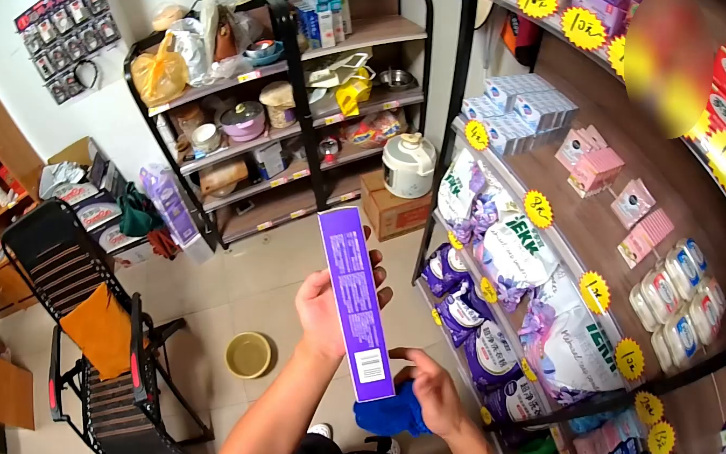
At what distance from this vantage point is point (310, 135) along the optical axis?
1607 mm

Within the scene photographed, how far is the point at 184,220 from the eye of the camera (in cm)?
164.1

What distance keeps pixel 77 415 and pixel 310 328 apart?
61.26 inches

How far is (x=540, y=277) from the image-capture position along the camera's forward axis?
0.865 m

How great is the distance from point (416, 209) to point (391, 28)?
100.5 centimetres

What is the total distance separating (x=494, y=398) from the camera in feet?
4.195

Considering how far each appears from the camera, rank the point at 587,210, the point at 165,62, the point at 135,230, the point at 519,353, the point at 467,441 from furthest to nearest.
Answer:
the point at 135,230 > the point at 165,62 > the point at 519,353 > the point at 587,210 > the point at 467,441

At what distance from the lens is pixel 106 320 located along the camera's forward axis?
1028 millimetres

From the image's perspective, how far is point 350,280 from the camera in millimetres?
357

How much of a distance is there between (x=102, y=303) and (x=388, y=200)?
1531mm

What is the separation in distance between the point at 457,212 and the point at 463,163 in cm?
16.6

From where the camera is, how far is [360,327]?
0.353m

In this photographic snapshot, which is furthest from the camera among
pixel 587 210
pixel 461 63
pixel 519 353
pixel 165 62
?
pixel 165 62

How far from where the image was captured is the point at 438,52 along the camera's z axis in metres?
1.476

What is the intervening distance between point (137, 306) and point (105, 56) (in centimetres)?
115.0

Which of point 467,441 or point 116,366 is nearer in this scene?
point 467,441

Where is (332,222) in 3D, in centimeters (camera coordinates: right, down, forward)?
(-3.4, -0.5, 36.2)

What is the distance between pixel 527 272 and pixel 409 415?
0.708m

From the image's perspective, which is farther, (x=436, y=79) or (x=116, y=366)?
(x=436, y=79)

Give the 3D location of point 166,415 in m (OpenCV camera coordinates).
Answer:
(-1.019, 1.004, 1.310)

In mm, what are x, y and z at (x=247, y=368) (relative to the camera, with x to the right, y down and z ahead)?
(-565, 709, 1464)

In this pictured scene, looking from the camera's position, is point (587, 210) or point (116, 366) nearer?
point (587, 210)

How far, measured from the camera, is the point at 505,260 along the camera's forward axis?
97.8 centimetres
